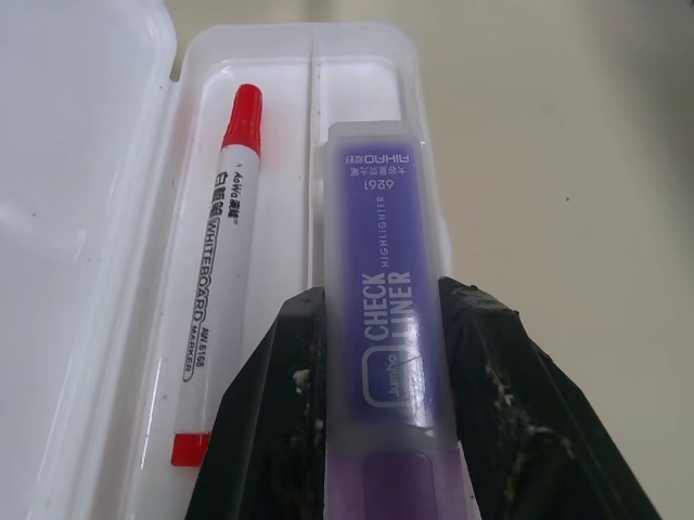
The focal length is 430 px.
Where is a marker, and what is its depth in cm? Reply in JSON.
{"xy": [215, 333], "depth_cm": 12.1}
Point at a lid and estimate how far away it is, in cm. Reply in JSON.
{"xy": [82, 203], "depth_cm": 12.1}
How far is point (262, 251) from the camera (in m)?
0.142
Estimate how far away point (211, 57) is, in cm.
17.8
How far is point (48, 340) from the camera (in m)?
0.105
